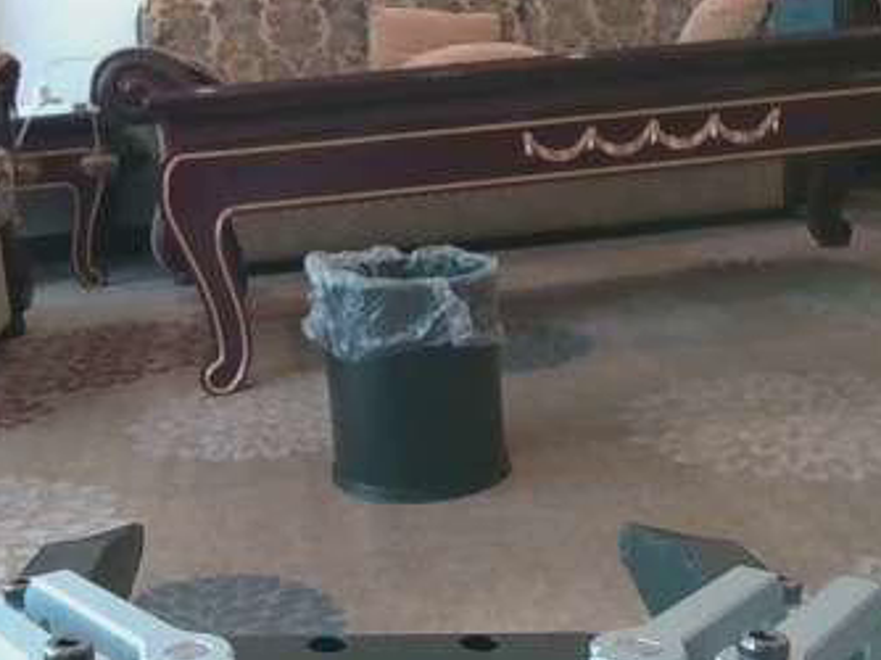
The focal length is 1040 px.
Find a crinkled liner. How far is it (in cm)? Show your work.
Position in the image: (383, 299)
Opposite edges: (310, 310), (493, 289)
Apparent size = sqrt((493 - 310)^2 + (310 - 289)^2) = 184 px
Actual size: about 21.8 cm
Depth = focal length * actual size / apparent size = 1040 * 21.8 / 184 = 123.2 cm
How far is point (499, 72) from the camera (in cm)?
166.5
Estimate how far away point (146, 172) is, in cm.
339.6
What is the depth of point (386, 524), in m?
1.177
